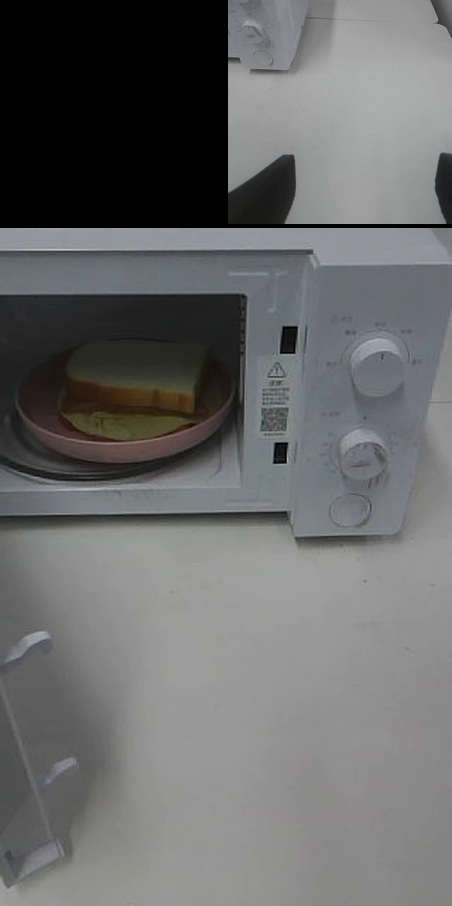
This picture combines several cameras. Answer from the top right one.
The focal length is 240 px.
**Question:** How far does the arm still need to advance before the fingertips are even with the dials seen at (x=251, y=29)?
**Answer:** Roughly 0.350 m.

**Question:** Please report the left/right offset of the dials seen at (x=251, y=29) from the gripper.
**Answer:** Left by 0.191 m.

